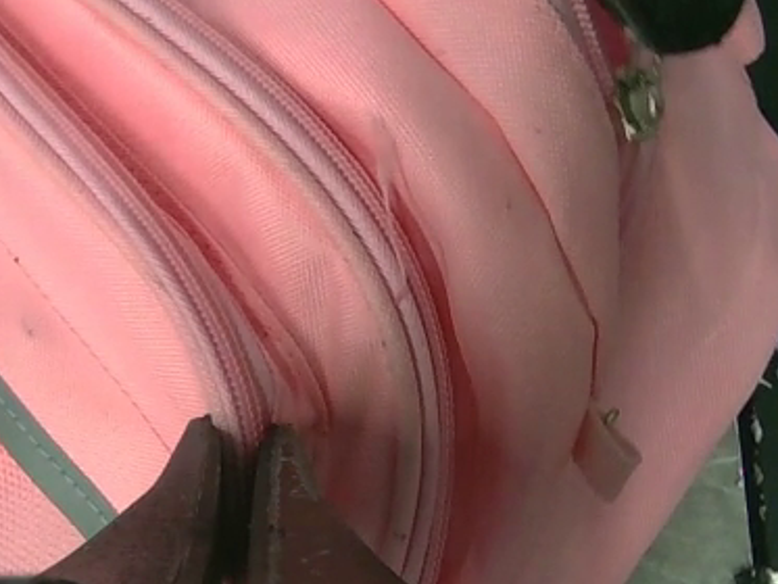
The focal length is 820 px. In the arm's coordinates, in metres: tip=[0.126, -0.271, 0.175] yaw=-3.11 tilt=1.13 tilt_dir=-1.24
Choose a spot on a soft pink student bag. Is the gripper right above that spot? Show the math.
Soft pink student bag: pixel (132, 138)
Going straight down, the gripper lands at: (516, 466)
Error right in the image ≈ -0.019 m
Error up in the image ≈ 0.059 m
Image right, in the arm's axes = (cos(yaw), sin(yaw)) = (cos(-3.11), sin(-3.11)) = (-1.000, -0.032)
Image up, in the arm's axes = (-sin(yaw), cos(yaw)) = (0.032, -1.000)
Move = error right · image right + error up · image up = -0.019 · (-1.000, -0.032) + 0.059 · (0.032, -1.000) = (0.021, -0.058) m
New position = tip + move = (0.126, -0.271) + (0.021, -0.058) = (0.147, -0.329) m
Distance to move = √(0.021² + (-0.058)²) = 0.062 m
Lined up (within 0.02 m)? 0.062 ≥ 0.02, so no
